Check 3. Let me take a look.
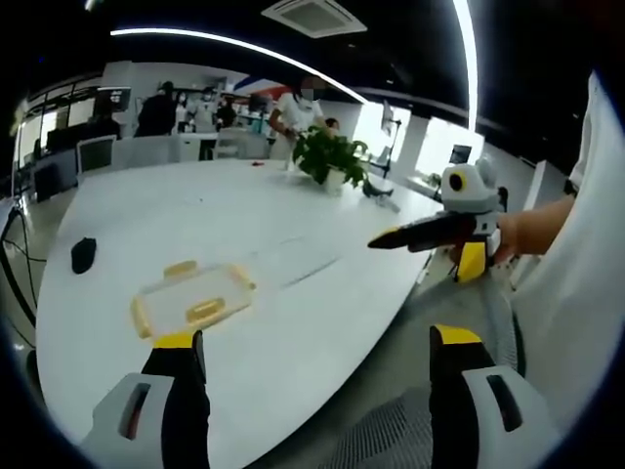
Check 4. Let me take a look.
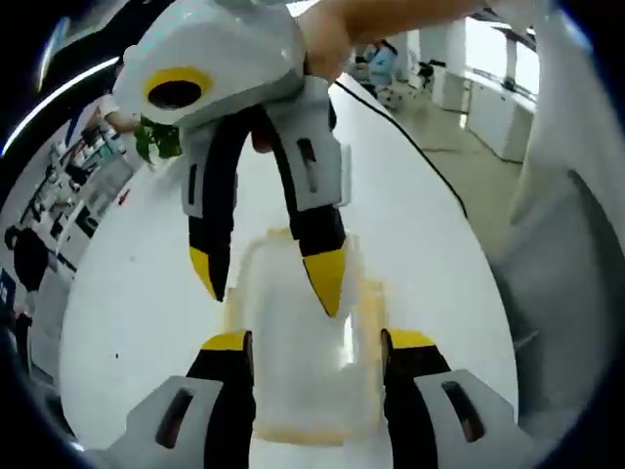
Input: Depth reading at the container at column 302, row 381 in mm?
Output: 167
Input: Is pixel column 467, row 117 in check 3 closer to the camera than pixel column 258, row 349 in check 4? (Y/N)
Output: N
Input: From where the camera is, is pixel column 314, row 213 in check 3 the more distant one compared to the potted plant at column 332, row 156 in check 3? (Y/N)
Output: N
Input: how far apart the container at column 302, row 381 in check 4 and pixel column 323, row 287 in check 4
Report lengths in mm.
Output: 131
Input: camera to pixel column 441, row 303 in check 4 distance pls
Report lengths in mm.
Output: 190
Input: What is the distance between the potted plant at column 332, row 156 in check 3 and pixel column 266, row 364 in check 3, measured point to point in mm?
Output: 815
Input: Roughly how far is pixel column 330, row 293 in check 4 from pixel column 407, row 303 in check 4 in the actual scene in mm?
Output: 132
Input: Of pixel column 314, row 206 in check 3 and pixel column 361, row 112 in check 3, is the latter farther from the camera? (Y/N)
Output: Y
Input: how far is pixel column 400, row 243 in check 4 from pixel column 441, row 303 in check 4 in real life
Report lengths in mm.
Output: 93
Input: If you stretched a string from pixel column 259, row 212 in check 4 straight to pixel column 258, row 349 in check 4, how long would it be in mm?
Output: 211
